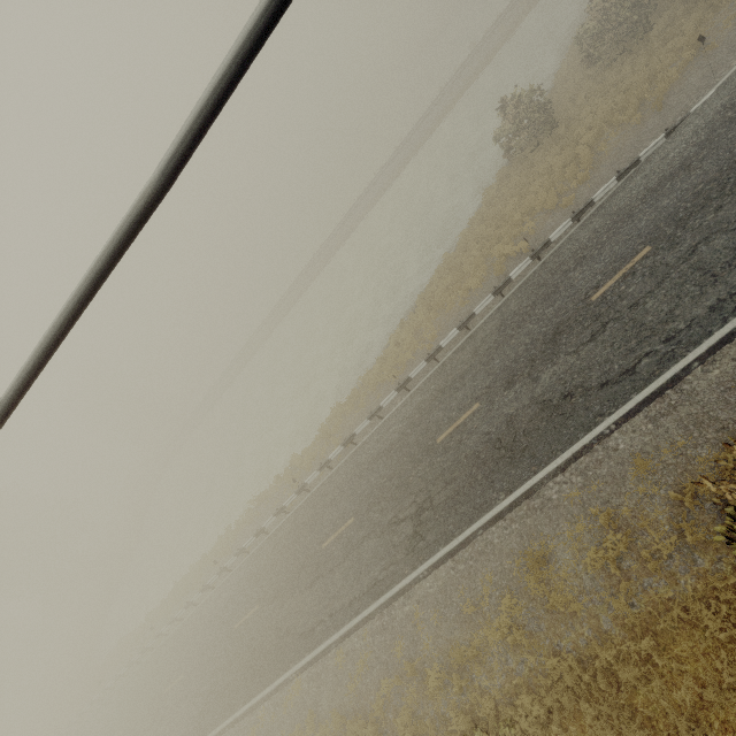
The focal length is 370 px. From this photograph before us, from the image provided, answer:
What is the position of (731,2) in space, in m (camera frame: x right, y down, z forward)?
(14.57, -14.61, 14.73)

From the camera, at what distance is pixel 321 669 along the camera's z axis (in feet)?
44.7

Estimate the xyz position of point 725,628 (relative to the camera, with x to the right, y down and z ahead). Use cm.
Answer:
(683, 498, 704)

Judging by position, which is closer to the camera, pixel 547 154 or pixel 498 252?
pixel 498 252

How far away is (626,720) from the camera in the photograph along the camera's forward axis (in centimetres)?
721

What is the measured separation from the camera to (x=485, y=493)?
468 inches

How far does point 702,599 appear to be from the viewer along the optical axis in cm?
740

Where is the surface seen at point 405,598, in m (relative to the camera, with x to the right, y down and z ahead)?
(1.26, 7.77, 12.41)

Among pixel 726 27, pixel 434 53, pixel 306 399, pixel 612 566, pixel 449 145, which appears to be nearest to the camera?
pixel 612 566

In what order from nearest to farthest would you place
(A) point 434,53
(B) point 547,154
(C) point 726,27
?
(C) point 726,27 → (B) point 547,154 → (A) point 434,53

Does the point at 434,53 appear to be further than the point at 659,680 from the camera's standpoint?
Yes

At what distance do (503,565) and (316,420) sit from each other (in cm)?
1658

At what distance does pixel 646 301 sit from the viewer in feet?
35.8

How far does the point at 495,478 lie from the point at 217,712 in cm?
1688

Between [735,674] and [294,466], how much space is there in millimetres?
20353

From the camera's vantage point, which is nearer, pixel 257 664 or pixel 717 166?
pixel 717 166

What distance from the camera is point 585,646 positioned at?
8359 millimetres

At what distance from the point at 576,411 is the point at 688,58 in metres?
15.6

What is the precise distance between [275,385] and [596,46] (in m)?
32.6

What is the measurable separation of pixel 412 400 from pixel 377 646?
936cm

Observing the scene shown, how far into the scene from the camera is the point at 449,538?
12.1 metres

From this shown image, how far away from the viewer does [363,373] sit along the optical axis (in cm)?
2316
